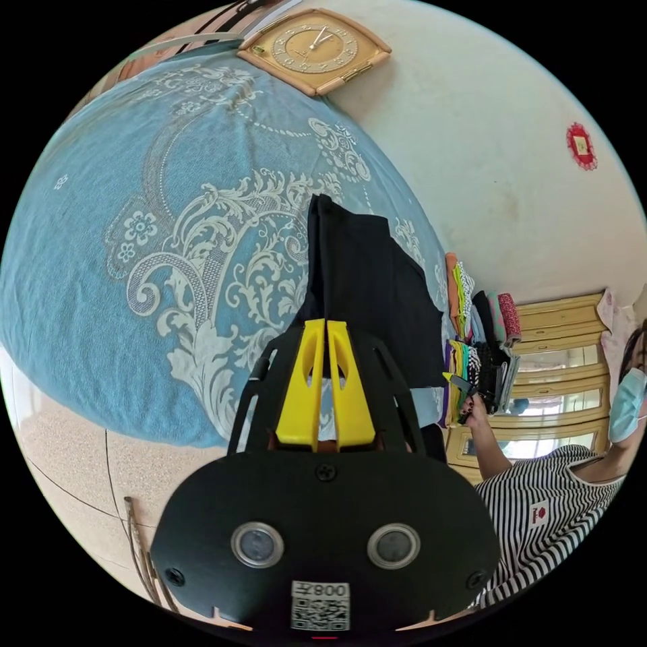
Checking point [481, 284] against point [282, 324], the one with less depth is point [282, 324].
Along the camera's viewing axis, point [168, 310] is 14.8 cm out.
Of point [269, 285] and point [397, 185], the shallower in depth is point [269, 285].
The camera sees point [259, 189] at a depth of 22.4 cm.
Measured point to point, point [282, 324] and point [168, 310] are 13.5 cm apart.
